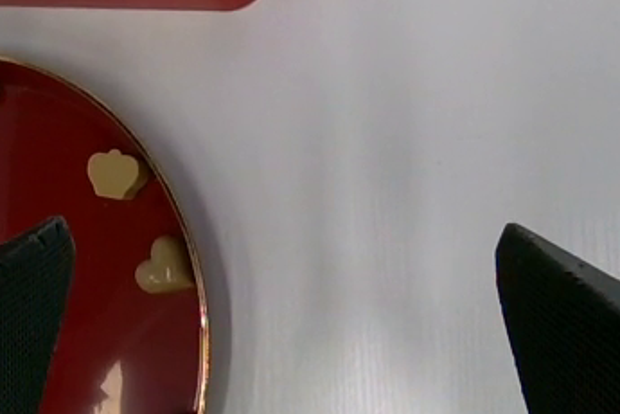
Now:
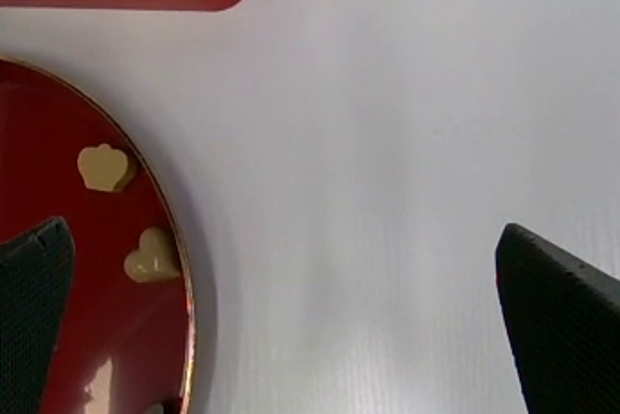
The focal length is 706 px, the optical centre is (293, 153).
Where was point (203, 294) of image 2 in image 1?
[217, 306]
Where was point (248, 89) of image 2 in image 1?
[263, 92]
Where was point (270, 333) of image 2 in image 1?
[286, 347]
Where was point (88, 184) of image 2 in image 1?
[98, 191]
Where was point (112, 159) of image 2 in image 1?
[122, 165]
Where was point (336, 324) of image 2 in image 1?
[355, 338]
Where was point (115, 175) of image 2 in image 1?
[126, 182]
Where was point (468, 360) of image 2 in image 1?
[493, 377]
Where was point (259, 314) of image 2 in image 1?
[275, 326]
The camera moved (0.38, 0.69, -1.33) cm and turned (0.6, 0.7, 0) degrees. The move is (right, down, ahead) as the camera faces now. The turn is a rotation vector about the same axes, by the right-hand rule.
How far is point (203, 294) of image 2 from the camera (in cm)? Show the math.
Same point in image 1: (217, 306)
Lens distortion: small
Corrected for the turn = (217, 306) rotated by (-0.6, -0.7, 0) degrees = (208, 314)
Shift in y = 314 - 294 = 20 px
Pixels from centre = 314 - 153 = 161 px
Depth = (focal length · move down - pixels from centre · move ahead) / shift = (706 · 0.69 - 161 · (-1.33)) / 20 = (487.14 - (-214.13)) / 20 = 701.27 / 20 = 35.1 cm
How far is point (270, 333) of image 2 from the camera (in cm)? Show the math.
Same point in image 1: (286, 347)
Lens distortion: small
Corrected for the turn = (286, 347) rotated by (-0.6, -0.7, 0) degrees = (277, 355)
Shift in y = 355 - 333 = 22 px
Pixels from centre = 355 - 153 = 202 px
Depth = (focal length · move down - pixels from centre · move ahead) / shift = (706 · 0.69 - 202 · (-1.33)) / 22 = (487.14 - (-268.66)) / 22 = 755.8 / 22 = 34.4 cm
